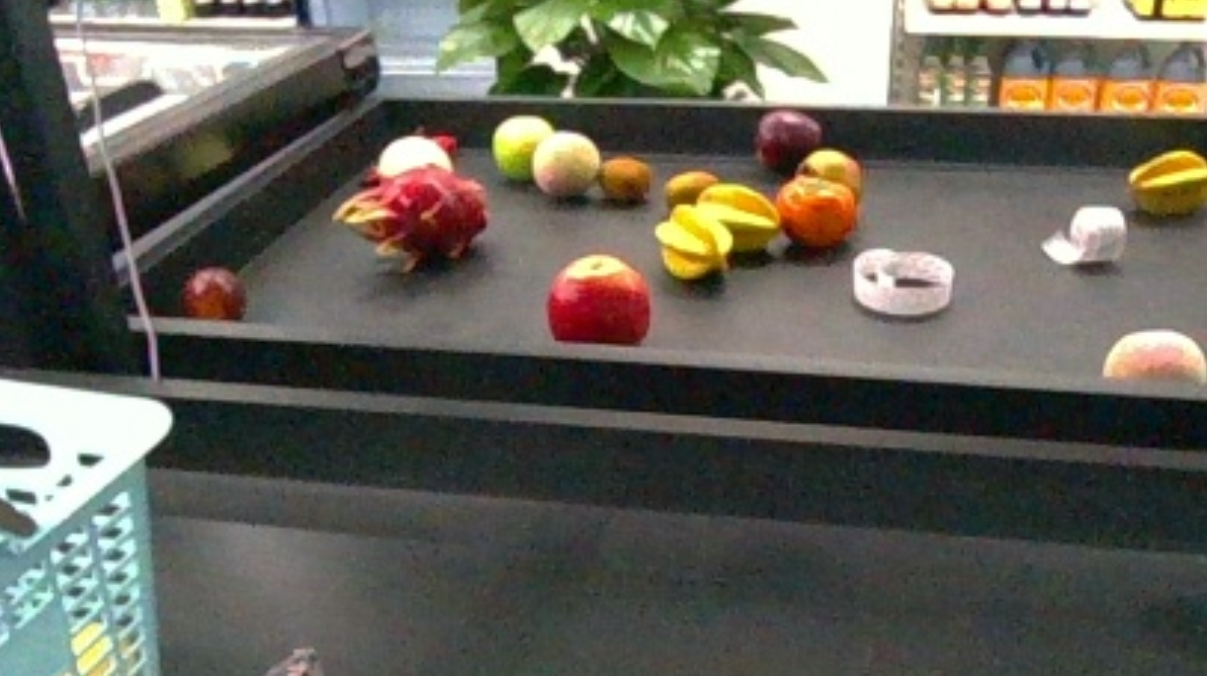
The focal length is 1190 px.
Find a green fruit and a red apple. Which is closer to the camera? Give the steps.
Green fruit: at (514, 140), depth ≈ 146.5 cm
Red apple: at (600, 295), depth ≈ 105.0 cm
Comparison: 105.0 < 146.5
Answer: red apple
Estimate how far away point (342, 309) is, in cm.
115.9
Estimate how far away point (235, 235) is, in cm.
124.1
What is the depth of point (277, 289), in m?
1.202
